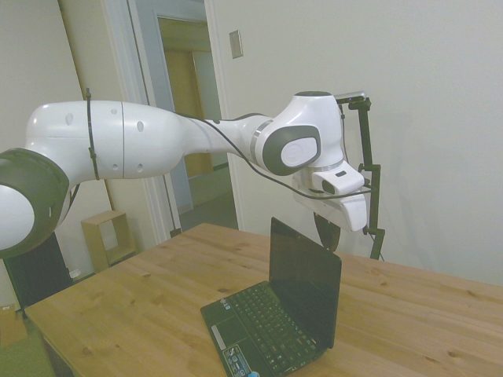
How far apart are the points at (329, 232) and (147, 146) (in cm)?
42.0
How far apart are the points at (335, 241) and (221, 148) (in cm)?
31.4
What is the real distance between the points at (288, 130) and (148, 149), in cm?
22.2
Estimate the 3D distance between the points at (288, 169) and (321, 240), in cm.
25.6
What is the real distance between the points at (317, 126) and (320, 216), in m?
0.219
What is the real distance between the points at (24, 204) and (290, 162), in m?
0.361
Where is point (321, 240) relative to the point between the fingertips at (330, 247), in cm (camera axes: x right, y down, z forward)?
-1.9, -1.4, 0.2
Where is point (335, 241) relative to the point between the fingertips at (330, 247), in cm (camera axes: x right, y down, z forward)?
0.4, -1.8, -3.2
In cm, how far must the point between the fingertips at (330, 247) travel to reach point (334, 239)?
4.6
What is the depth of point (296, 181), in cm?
69.0
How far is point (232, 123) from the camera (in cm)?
59.2
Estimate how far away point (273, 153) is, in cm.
50.5
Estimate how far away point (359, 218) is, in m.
0.563
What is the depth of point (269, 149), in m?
0.505
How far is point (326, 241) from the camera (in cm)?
70.4
